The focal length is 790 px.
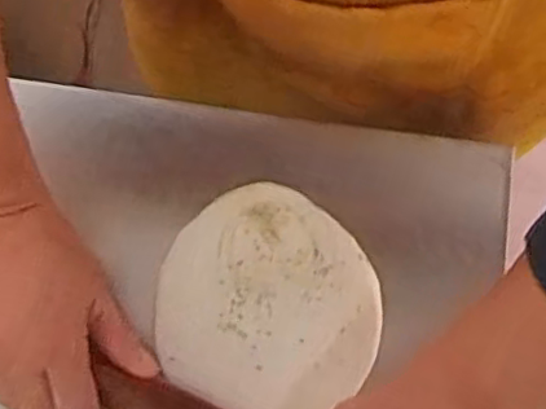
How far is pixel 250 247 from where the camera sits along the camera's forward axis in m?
0.496

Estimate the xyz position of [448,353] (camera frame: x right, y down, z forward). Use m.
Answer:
(0.086, 0.073, 0.389)

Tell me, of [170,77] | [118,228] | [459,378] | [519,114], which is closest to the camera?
[459,378]

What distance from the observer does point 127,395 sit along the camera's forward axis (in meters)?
0.431

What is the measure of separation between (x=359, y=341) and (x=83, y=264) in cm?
17.3

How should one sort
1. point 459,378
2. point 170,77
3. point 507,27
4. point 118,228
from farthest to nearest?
point 170,77 > point 118,228 > point 507,27 > point 459,378

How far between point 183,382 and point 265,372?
5.1cm

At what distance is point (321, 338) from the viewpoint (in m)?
0.484

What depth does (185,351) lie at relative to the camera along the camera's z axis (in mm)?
477

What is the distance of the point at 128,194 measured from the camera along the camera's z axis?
52.8cm

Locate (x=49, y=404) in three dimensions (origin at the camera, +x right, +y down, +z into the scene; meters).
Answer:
(-0.123, 0.110, 0.423)

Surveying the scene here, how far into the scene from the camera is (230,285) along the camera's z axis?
0.490 meters

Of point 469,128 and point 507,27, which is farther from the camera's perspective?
point 469,128

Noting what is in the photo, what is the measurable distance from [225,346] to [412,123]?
0.249m

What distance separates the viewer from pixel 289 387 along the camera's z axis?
47.5cm

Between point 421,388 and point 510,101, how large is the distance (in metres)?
0.258

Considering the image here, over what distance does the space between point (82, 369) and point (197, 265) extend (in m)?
0.103

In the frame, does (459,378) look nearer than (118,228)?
Yes

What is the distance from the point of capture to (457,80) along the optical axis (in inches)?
21.29

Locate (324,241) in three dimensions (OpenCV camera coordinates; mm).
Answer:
(32, 23, 497)

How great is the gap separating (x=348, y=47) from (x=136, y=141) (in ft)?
0.509

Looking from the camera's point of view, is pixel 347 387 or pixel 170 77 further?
pixel 170 77

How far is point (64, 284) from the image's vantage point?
42.9 centimetres
